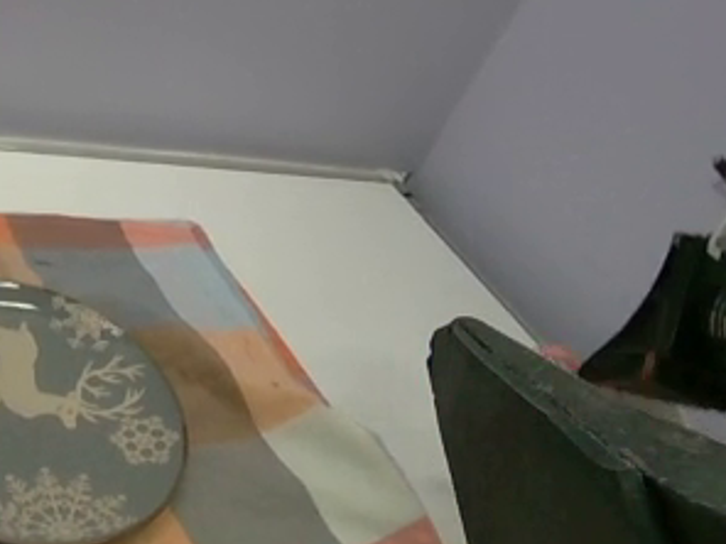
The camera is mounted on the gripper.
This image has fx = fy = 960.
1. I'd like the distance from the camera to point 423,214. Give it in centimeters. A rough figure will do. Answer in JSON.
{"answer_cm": 118}
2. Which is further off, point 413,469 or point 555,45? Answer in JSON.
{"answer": "point 555,45"}
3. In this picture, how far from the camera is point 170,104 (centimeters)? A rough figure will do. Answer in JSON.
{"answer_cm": 91}
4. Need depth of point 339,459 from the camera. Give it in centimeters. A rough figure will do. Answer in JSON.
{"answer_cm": 68}
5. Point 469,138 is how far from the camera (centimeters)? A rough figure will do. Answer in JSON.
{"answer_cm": 113}
